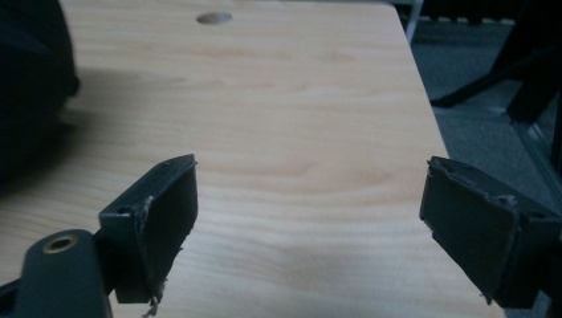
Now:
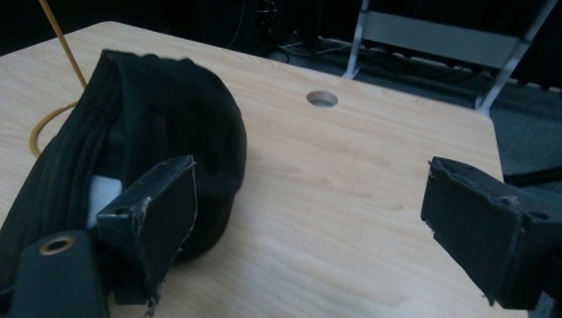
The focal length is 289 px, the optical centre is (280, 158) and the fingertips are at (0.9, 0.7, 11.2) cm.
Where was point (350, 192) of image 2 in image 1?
[246, 86]
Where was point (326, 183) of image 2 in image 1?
[219, 83]
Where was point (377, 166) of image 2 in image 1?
[277, 60]
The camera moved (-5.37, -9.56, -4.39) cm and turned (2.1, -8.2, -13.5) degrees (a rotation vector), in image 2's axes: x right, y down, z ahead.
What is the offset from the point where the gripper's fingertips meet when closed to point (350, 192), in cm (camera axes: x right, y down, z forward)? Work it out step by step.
In image 1: (246, 86)
Lens distortion: small
With the camera's turn undone = (246, 86) rotated by (-2.1, 8.2, 13.5) degrees = (304, 96)
Shift in y = 96 - 192 = -96 px
Pixels from centre = 96 - 158 = -62 px
Depth = (focal length * move down - pixels from centre * move ahead) / shift = (289 * (-9.56) - (-62) * (-4.39)) / (-96) = (-2762.84 - 272.18) / (-96) = -3035.02 / (-96) = 31.6 cm
Right of the camera = (x - centre x) * depth / focal length = (350 - 280) * 31.6 / 289 = 7.7 cm
Down from the camera = (y - centre y) * depth / focal length = (192 - 158) * 31.6 / 289 = 3.7 cm
From the fingertips = (right, down, depth) - fingertips = (7.7, 3.7, 31.6) - (0.9, 0.7, 11.2) = (6.8, 3.0, 20.4) cm
Would the fingertips close on that exact spot? no
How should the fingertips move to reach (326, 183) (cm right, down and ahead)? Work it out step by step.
In image 1: (219, 83)
Lens distortion: small
With the camera's turn undone = (219, 83) rotated by (-2.1, 8.2, 13.5) degrees = (279, 88)
Shift in y = 88 - 183 = -95 px
Pixels from centre = 88 - 158 = -70 px
Depth = (focal length * move down - pixels from centre * move ahead) / shift = (289 * (-9.56) - (-70) * (-4.39)) / (-95) = (-2762.84 - 307.3) / (-95) = -3070.14 / (-95) = 32.3 cm
Right of the camera = (x - centre x) * depth / focal length = (326 - 280) * 32.3 / 289 = 5.1 cm
Down from the camera = (y - centre y) * depth / focal length = (183 - 158) * 32.3 / 289 = 2.8 cm
From the fingertips = (right, down, depth) - fingertips = (5.1, 2.8, 32.3) - (0.9, 0.7, 11.2) = (4.2, 2.1, 21.1) cm
Would the fingertips close on that exact spot? no
